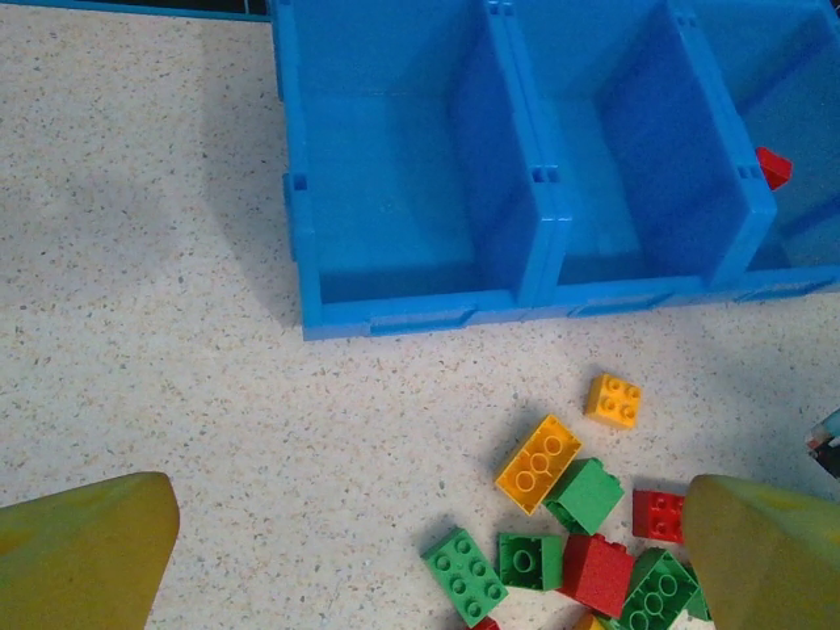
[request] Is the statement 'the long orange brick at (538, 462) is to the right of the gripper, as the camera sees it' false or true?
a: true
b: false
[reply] a: true
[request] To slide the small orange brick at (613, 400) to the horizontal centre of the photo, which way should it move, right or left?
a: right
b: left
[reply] b: left
